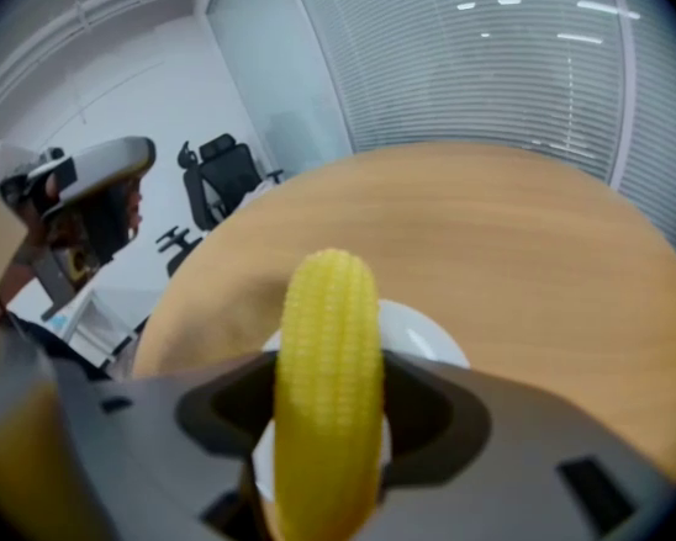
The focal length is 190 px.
Prompt: Point to the yellow corn cob, then give the depth in cm.
Response: (325, 396), 7.2 cm

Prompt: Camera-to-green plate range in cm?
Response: No green plate in view

Prompt: How far does the round wooden table at (485, 235) lie from the point of view of this shot in cm?
Response: 17.8 cm

Prompt: Point to the small white plate.
Response: (423, 337)

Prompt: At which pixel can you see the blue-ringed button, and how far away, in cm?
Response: No blue-ringed button visible

Prompt: Depth to the surface at (204, 216), please. [cm]
Response: 112.9 cm

